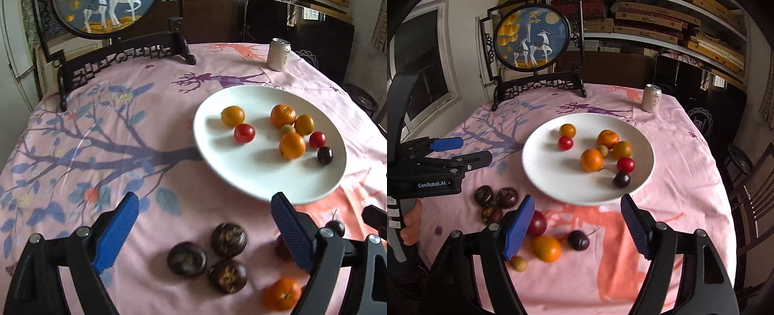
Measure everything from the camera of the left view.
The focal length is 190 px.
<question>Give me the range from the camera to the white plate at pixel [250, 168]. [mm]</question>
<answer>254 millimeters</answer>
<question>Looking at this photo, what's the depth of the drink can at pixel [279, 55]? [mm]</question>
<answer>429 millimeters</answer>
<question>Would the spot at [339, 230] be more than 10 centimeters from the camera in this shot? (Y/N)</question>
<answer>Y</answer>
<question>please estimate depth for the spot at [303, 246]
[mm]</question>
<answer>68 millimeters</answer>
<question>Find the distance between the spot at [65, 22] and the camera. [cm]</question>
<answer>28.0 centimeters</answer>
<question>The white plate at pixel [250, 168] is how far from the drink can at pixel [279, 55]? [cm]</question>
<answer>38.0 centimeters</answer>
